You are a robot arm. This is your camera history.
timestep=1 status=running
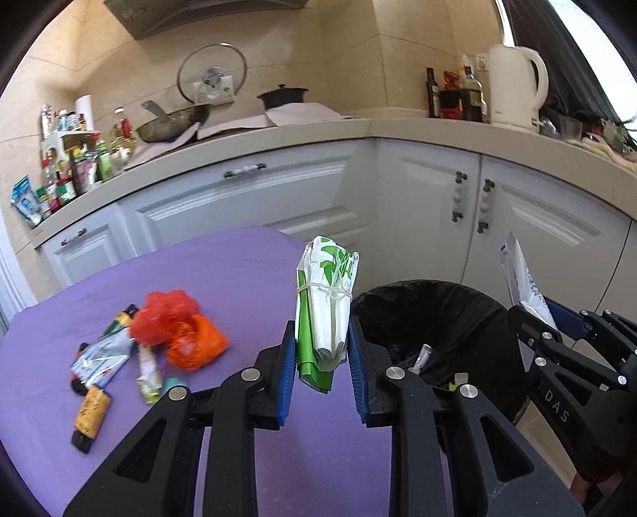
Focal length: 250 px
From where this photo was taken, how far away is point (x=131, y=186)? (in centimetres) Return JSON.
{"estimate_cm": 48.1}

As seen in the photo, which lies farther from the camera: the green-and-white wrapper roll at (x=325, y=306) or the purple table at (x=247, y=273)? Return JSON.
{"estimate": "purple table"}

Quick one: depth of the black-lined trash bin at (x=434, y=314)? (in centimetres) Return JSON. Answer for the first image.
{"estimate_cm": 35.4}

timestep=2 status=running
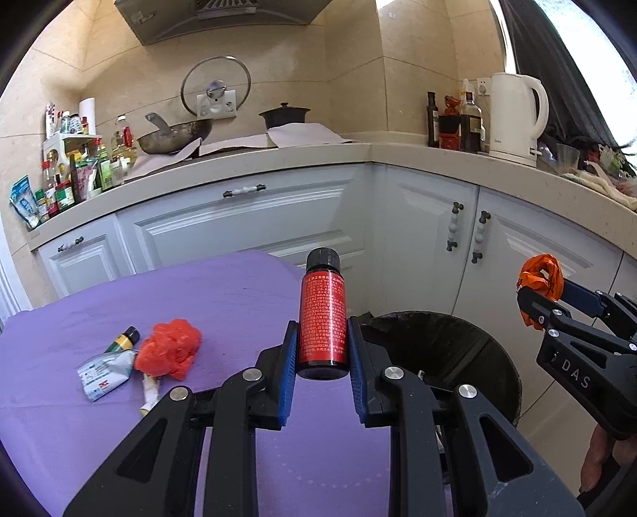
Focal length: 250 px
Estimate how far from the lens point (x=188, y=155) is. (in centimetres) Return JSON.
{"estimate_cm": 55.5}

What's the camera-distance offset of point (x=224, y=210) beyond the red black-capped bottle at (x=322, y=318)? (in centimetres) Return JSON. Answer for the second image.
{"estimate_cm": 51.9}

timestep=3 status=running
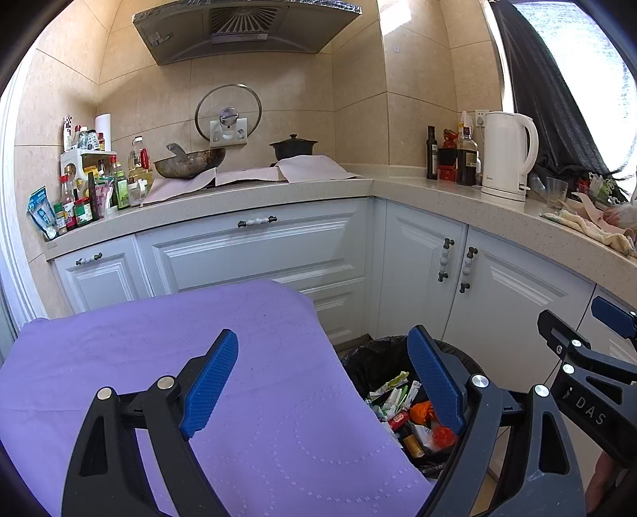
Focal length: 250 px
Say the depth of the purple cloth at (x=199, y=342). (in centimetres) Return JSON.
{"estimate_cm": 32.7}

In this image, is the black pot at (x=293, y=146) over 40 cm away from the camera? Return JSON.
{"estimate": true}

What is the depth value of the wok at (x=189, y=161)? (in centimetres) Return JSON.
{"estimate_cm": 70.7}

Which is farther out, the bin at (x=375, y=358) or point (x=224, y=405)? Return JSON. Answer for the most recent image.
{"estimate": "bin at (x=375, y=358)"}

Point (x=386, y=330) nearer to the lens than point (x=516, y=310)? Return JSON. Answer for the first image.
{"estimate": false}

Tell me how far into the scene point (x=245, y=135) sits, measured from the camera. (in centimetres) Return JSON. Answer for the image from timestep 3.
{"estimate_cm": 101.5}

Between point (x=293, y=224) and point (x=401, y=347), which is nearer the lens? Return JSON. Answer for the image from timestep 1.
{"estimate": "point (x=401, y=347)"}

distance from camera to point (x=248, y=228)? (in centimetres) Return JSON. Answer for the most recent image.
{"estimate_cm": 71.1}

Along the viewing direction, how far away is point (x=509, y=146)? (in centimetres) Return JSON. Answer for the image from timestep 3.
{"estimate_cm": 46.5}

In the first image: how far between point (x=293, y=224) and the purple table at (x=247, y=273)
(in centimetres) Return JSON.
{"estimate_cm": 47.9}

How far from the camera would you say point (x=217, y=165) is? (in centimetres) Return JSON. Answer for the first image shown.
{"estimate_cm": 56.8}

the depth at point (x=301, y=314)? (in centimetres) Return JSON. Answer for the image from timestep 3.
{"estimate_cm": 39.9}

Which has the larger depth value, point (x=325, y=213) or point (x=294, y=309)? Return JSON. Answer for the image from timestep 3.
{"estimate": "point (x=325, y=213)"}

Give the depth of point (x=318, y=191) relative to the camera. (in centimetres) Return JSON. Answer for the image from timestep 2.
{"estimate_cm": 71.2}

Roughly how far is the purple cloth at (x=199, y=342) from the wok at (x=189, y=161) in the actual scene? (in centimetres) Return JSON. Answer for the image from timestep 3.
{"estimate_cm": 67.6}

